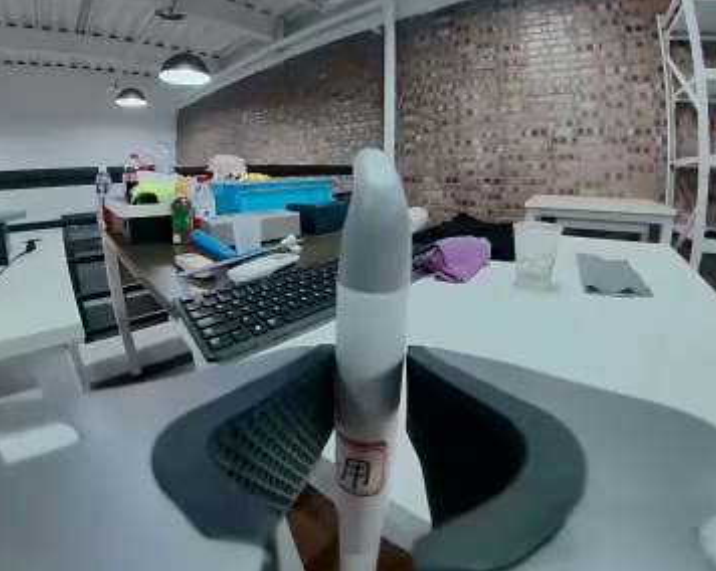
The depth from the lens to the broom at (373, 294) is 0.089 m.
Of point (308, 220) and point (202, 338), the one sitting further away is point (308, 220).
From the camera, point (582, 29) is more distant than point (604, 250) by 0.701 m.
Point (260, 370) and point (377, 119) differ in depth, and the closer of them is point (260, 370).
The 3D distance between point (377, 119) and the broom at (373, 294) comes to 2.774 m.
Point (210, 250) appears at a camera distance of 0.590 m.
